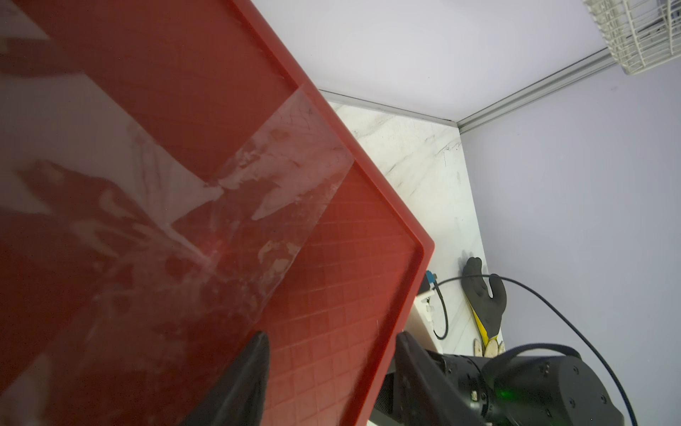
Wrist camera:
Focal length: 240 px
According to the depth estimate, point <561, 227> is 55.9 cm from the camera.
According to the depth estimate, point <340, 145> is 13.1 cm from the camera.
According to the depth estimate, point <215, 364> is 8.5 cm from the camera.
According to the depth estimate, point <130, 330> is 7.4 cm from the camera.
